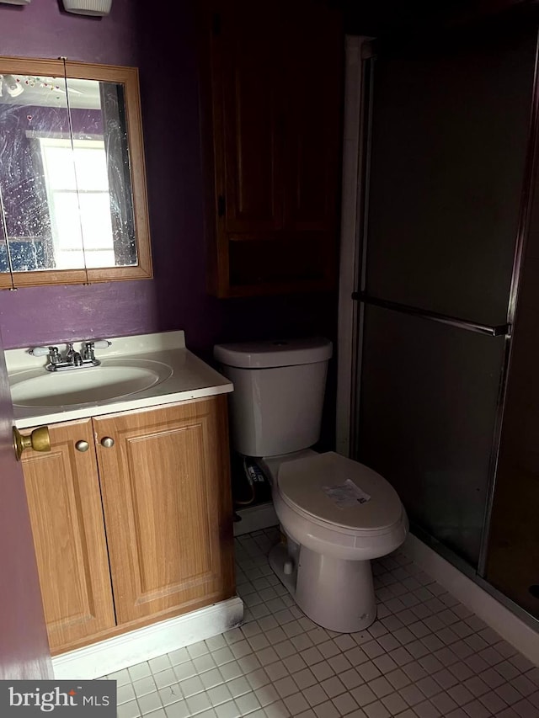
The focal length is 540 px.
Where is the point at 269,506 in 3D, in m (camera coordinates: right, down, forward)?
(0.00, 0.61, 2.25)

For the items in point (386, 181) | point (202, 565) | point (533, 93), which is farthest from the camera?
point (386, 181)

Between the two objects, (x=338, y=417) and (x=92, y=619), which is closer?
(x=92, y=619)

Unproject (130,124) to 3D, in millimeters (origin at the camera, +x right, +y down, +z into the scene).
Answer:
(-432, -726, 1671)

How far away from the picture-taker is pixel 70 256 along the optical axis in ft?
5.55

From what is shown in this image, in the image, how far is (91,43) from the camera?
1.58 meters

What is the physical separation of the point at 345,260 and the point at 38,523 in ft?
4.63

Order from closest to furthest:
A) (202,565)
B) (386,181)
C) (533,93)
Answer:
(533,93) < (202,565) < (386,181)

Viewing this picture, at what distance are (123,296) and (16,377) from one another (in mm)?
419

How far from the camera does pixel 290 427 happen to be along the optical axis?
6.41 ft

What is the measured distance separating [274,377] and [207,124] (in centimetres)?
85

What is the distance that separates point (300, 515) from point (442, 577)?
0.67 m

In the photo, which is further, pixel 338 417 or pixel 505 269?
pixel 338 417

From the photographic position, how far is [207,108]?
66.4 inches

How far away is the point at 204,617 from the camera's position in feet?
5.55

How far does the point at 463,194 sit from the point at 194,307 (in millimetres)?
961

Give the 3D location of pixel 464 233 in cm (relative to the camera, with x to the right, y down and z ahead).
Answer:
(61, -39, 167)

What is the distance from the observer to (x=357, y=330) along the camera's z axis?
2.19 metres

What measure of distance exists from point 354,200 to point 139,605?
1.59 meters

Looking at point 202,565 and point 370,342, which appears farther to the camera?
point 370,342

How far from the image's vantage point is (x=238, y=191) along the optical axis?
1.75 meters

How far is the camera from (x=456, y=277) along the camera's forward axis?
1.72 meters

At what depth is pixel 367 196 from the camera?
2055mm
